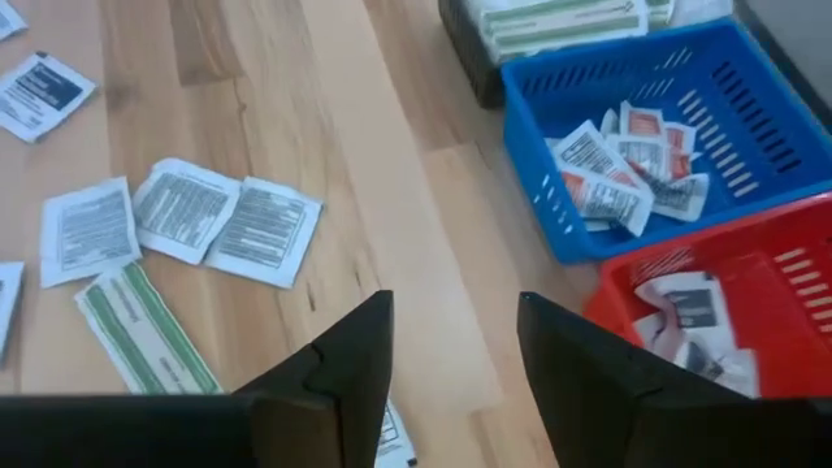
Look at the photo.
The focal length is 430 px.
[INFO] fingertips → the long green-striped packet located at (160, 364): 17.0 cm.
[INFO] tool tip to the blue bin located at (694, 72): 25.6 cm.
